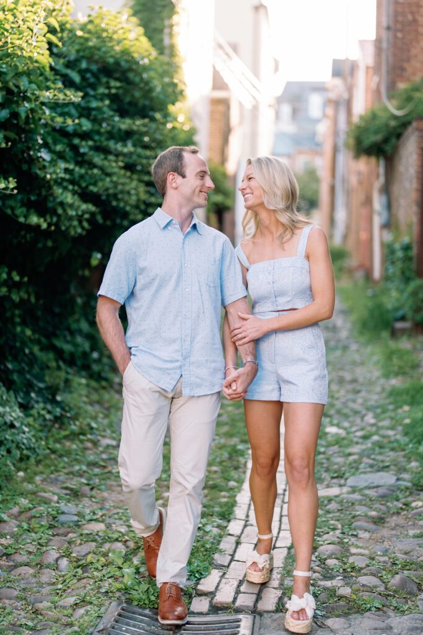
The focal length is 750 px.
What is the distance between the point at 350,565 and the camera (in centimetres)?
391

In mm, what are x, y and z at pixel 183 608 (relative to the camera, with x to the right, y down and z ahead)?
(-122, 1276, 3293)

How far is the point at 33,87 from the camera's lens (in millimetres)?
4410

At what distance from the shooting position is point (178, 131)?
9.02m

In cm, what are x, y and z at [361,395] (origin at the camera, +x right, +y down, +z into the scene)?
(161, 84, 807)

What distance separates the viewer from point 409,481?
5.23 metres

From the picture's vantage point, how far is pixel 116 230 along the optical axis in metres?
7.50

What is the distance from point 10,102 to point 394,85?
42.8 ft

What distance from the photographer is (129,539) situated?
4.23 metres

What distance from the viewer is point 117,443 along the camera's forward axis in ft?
20.3

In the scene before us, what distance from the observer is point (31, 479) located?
4996 mm

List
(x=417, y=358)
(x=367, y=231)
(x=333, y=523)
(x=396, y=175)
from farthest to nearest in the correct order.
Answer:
(x=367, y=231)
(x=396, y=175)
(x=417, y=358)
(x=333, y=523)

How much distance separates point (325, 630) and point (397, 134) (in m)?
12.3

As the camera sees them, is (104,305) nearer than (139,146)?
Yes

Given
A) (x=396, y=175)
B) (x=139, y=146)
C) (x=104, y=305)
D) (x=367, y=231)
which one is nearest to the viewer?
(x=104, y=305)

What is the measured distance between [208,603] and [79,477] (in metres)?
2.02

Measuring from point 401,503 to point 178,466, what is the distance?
6.96ft

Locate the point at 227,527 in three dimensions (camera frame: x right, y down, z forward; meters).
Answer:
(0.10, 1.26, 4.51)

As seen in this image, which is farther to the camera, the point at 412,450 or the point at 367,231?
the point at 367,231

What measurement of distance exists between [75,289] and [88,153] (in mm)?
1694

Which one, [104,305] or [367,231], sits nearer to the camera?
[104,305]

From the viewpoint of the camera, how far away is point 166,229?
11.2ft

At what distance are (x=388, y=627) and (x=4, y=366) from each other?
11.7 ft
